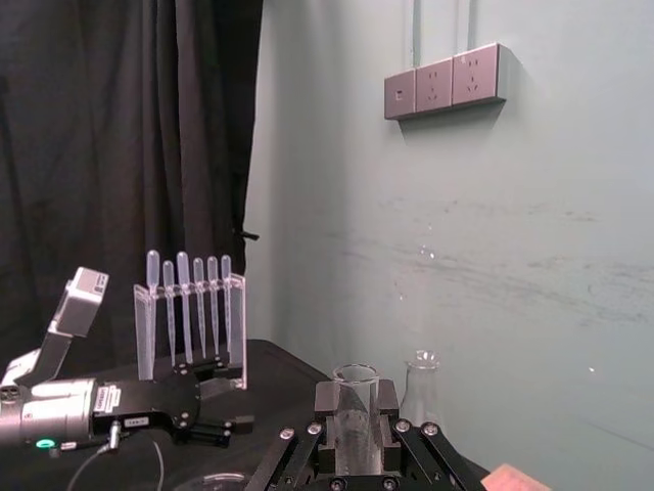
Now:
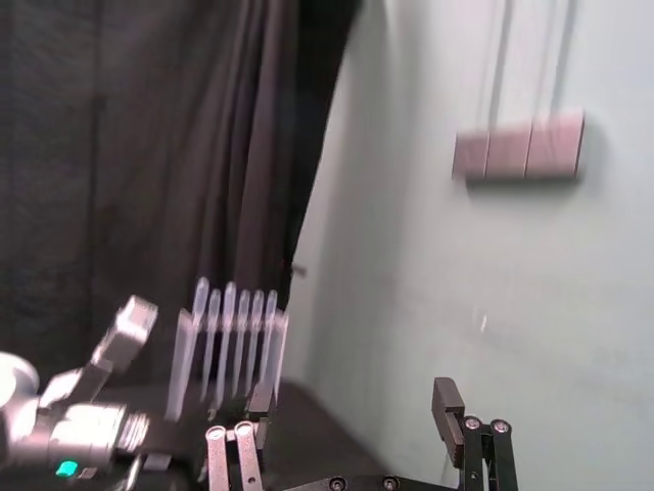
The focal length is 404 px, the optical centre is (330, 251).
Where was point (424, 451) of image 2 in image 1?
hidden
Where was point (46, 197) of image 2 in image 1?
out of view
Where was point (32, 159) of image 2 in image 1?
out of view
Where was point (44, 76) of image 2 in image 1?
out of view
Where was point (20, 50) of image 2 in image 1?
out of view
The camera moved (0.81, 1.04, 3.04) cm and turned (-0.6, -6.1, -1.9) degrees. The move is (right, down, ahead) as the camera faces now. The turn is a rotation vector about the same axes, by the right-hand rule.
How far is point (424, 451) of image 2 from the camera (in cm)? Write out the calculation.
Match in image 1: hidden, so can't triangulate
Depth ≈ 98.3 cm
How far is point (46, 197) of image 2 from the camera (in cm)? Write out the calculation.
Match in image 1: out of view, so can't triangulate
Depth ≈ 105.4 cm
